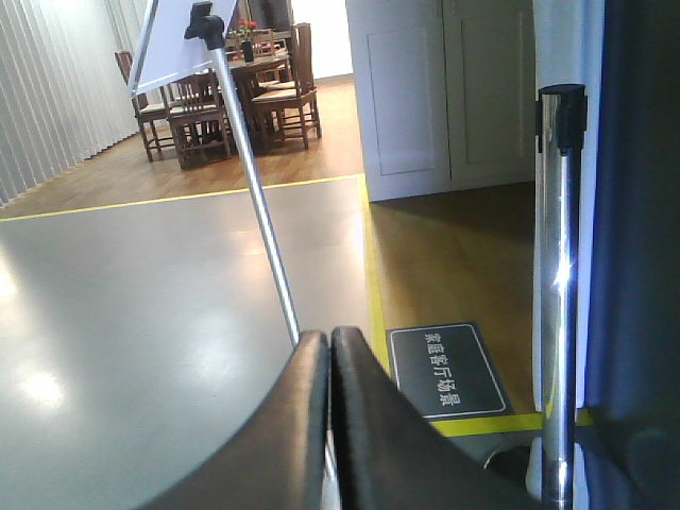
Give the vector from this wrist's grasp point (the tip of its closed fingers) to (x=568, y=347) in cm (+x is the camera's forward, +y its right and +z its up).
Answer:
(86.9, 45.1, -19.0)

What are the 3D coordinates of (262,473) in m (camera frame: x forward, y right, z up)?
(0.065, -0.008, -0.030)

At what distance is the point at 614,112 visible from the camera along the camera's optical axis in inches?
39.30

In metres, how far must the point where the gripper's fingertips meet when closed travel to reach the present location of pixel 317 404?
0.04

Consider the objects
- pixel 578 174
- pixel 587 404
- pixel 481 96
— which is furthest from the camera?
pixel 481 96

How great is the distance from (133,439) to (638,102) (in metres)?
1.47

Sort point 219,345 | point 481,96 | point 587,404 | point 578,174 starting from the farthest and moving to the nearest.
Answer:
point 481,96, point 219,345, point 587,404, point 578,174

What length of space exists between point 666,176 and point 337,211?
203.4cm

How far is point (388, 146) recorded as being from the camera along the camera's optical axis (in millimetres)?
2929

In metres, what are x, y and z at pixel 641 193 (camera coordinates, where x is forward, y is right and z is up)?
(0.952, 0.564, 0.066)

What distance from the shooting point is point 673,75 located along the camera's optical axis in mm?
828

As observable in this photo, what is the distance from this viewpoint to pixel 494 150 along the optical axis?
2857 millimetres

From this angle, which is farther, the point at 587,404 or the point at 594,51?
the point at 587,404

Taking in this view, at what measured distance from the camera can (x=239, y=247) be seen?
256.6 centimetres

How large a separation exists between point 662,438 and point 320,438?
1110 millimetres

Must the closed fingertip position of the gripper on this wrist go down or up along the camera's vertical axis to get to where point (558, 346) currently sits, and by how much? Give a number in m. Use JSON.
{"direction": "down", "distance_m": 0.190}

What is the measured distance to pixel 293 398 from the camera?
85 mm

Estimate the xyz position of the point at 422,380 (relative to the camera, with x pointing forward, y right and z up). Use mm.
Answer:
(1534, 275, -440)

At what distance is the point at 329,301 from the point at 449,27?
154.4 centimetres

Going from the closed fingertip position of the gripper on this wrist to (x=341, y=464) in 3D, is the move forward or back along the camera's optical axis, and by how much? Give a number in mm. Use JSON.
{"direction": "back", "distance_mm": 34}

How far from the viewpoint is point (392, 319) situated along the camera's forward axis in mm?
1837

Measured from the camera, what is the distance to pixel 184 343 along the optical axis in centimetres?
187.6

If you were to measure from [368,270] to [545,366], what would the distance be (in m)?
1.16

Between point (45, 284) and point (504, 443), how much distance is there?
2206 millimetres

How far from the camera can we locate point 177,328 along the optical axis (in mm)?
1974

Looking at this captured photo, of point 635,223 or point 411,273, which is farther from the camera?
point 411,273

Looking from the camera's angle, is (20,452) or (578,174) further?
(20,452)
